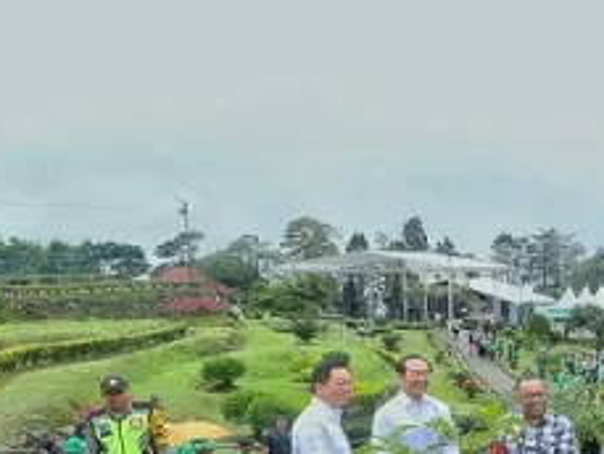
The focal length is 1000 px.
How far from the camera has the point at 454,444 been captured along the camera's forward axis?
5162 millimetres

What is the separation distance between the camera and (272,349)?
3267 cm

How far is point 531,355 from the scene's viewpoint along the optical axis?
41622 mm

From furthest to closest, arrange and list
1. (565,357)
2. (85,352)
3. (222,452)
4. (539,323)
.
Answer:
(539,323)
(565,357)
(85,352)
(222,452)

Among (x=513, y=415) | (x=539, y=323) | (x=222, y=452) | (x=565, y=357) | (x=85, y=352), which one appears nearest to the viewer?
(x=513, y=415)

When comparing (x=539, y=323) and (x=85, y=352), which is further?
(x=539, y=323)

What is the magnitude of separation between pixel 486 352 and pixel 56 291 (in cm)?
1883

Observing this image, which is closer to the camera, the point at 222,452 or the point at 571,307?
the point at 222,452

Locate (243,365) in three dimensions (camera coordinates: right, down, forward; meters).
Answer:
(-1.48, 3.69, 27.25)

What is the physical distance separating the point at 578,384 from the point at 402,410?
759 inches

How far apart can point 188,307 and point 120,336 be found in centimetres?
1541

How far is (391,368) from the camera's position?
111ft

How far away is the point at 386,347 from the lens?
40.2m

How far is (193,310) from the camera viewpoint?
4751 cm

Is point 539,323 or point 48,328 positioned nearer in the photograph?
point 48,328

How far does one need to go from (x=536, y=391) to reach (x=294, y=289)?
46790 mm

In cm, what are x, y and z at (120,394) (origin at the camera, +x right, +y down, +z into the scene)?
(-119, 113, 705)

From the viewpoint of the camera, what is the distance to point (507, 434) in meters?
5.09

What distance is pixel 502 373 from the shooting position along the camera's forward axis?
122 ft

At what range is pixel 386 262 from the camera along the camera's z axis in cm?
6264

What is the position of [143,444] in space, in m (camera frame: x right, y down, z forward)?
(-1.07, 1.52, 7.25)

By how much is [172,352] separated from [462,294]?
36397 mm

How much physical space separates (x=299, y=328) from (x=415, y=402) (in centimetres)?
3316
